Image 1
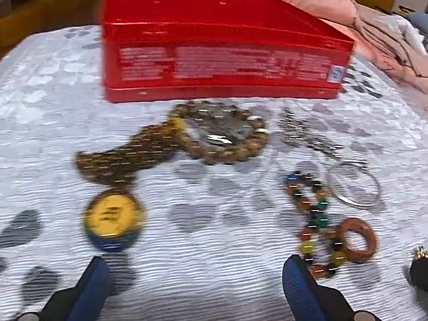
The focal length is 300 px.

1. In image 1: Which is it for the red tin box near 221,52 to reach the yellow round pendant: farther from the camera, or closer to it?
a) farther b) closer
b
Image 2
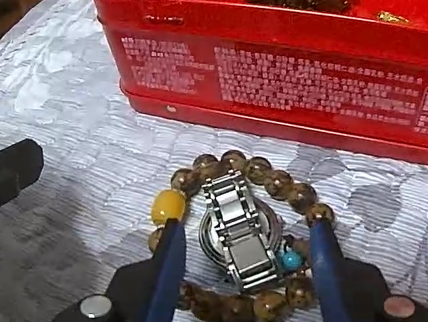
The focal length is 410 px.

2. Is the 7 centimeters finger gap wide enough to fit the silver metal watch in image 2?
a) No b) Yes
b
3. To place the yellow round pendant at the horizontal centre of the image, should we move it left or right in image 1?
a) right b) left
a
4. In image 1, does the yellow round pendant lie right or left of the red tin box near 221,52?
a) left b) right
a
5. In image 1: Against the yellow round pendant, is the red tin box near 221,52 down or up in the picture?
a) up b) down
a
